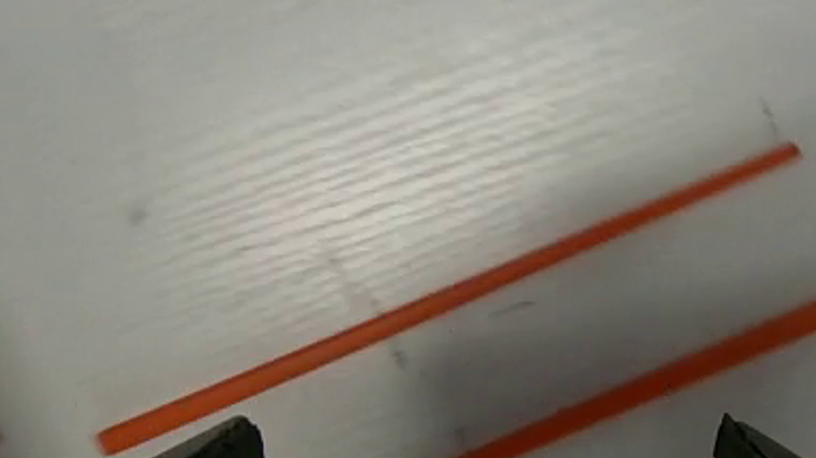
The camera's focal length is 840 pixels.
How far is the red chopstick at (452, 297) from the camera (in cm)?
21.2
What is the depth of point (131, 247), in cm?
20.9
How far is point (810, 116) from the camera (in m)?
0.196
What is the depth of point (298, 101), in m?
0.201
